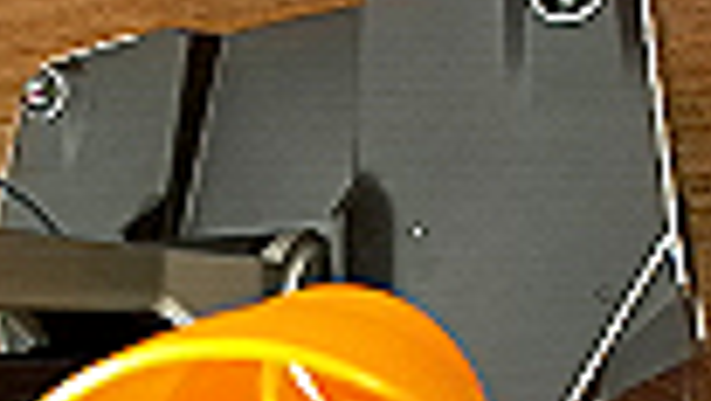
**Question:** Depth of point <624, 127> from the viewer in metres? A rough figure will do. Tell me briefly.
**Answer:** Roughly 0.42 m from the viewpoint.

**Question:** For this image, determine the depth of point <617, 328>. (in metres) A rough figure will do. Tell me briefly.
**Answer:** Looks like 0.39 m.

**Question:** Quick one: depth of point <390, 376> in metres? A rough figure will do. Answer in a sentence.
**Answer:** That's 0.11 m.

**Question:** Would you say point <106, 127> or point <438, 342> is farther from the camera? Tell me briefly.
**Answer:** point <106, 127>

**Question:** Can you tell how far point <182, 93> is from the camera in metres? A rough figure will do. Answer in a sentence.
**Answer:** That's 0.62 m.

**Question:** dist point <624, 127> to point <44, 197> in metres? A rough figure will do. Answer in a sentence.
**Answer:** They're about 0.56 m apart.

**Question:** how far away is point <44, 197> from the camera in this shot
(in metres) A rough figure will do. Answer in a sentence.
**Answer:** Point <44, 197> sits about 0.65 m away.

